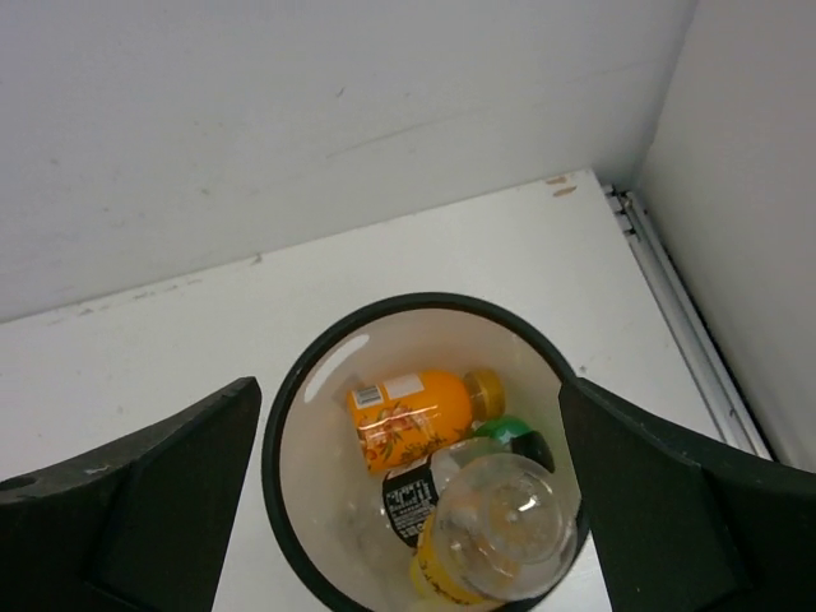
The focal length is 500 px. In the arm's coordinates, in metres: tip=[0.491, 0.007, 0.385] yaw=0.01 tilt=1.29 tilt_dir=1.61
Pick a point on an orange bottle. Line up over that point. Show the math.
Orange bottle: pixel (415, 415)
Going straight down, the gripper lands at: (448, 473)
Error right in the picture ≈ -0.024 m
Error up in the picture ≈ 0.043 m
Picture right, in the arm's axes = (cos(yaw), sin(yaw)) = (cos(0.01), sin(0.01)) = (1.000, 0.010)
Picture up, in the arm's axes = (-sin(yaw), cos(yaw)) = (-0.010, 1.000)
Move = error right * picture right + error up * picture up = -0.024 * (1.000, 0.010) + 0.043 * (-0.010, 1.000) = (-0.024, 0.043) m
New position = tip + move = (0.491, 0.007) + (-0.024, 0.043) = (0.467, 0.050) m
Length of the move = sqrt((-0.024)^2 + 0.043^2) = 0.049 m
Already lined up (within 0.02 m)? 0.049 >= 0.02, so no
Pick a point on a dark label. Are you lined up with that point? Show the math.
Dark label: pixel (409, 491)
Going straight down, the gripper lands at: (448, 473)
Error right in the picture ≈ -0.026 m
Error up in the picture ≈ -0.010 m
Picture right, in the arm's axes = (cos(yaw), sin(yaw)) = (cos(0.01), sin(0.01)) = (1.000, 0.010)
Picture up, in the arm's axes = (-sin(yaw), cos(yaw)) = (-0.010, 1.000)
Move = error right * picture right + error up * picture up = -0.026 * (1.000, 0.010) + (-0.010) * (-0.010, 1.000) = (-0.026, -0.010) m
New position = tip + move = (0.491, 0.007) + (-0.026, -0.010) = (0.465, -0.003) m
Length of the move = sqrt((-0.026)^2 + (-0.010)^2) = 0.028 m
Lined up (within 0.02 m)? 0.028 >= 0.02, so no
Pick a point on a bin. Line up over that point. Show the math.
Bin: pixel (273, 448)
Going straight down, the gripper lands at: (448, 473)
Error right in the picture ≈ -0.102 m
Error up in the picture ≈ 0.012 m
Picture right, in the arm's axes = (cos(yaw), sin(yaw)) = (cos(0.01), sin(0.01)) = (1.000, 0.010)
Picture up, in the arm's axes = (-sin(yaw), cos(yaw)) = (-0.010, 1.000)
Move = error right * picture right + error up * picture up = -0.102 * (1.000, 0.010) + 0.012 * (-0.010, 1.000) = (-0.102, 0.011) m
New position = tip + move = (0.491, 0.007) + (-0.102, 0.011) = (0.389, 0.018) m
Length of the move = sqrt((-0.102)^2 + 0.011^2) = 0.103 m
Already lined up (within 0.02 m)? 0.103 >= 0.02, so no
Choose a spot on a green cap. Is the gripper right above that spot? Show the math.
Green cap: pixel (508, 430)
Going straight down, the gripper lands at: (448, 473)
Error right in the picture ≈ 0.041 m
Error up in the picture ≈ 0.030 m
Picture right, in the arm's axes = (cos(yaw), sin(yaw)) = (cos(0.01), sin(0.01)) = (1.000, 0.010)
Picture up, in the arm's axes = (-sin(yaw), cos(yaw)) = (-0.010, 1.000)
Move = error right * picture right + error up * picture up = 0.041 * (1.000, 0.010) + 0.030 * (-0.010, 1.000) = (0.041, 0.030) m
New position = tip + move = (0.491, 0.007) + (0.041, 0.030) = (0.532, 0.037) m
Length of the move = sqrt(0.041^2 + 0.030^2) = 0.051 m
Lined up (within 0.02 m)? 0.051 >= 0.02, so no
